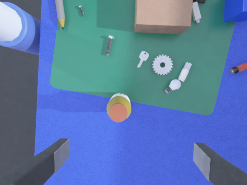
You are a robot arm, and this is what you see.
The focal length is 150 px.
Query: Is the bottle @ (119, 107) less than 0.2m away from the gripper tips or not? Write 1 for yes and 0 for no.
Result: 1
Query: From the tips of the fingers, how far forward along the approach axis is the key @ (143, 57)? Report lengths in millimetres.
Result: About 220mm.
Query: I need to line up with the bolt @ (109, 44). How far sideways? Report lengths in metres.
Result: 0.046m to the left.
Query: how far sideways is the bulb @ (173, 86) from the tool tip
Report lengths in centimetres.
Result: 9.1cm to the right.
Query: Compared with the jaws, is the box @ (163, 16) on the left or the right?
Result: Right.
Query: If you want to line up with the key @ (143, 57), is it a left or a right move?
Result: Right.
